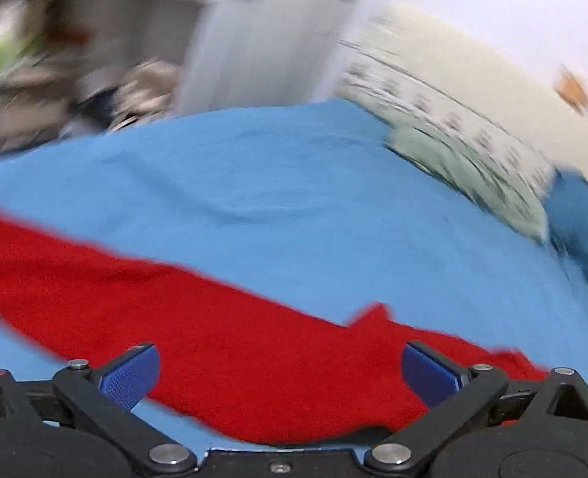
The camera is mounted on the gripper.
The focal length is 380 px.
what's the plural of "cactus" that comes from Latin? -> The Latin-derived plural of "cactus" is "cacti".
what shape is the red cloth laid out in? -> Long strip, bunched at one end
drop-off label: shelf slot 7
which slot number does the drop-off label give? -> The label gives slot 7.
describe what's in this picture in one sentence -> A black gripper with blue pads is over a bed covered in blue fabric, with a long piece of red cloth lying across it and pillows near the headboard.
Using depth, how far is the blue bed sheet @ x=264, y=172 from point x=162, y=277? -> Approx. 27.0 cm.
how far away is the point @ x=164, y=308 from point x=482, y=423 -> Approx. 23.0 cm.
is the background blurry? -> Yes, the background is blurry.
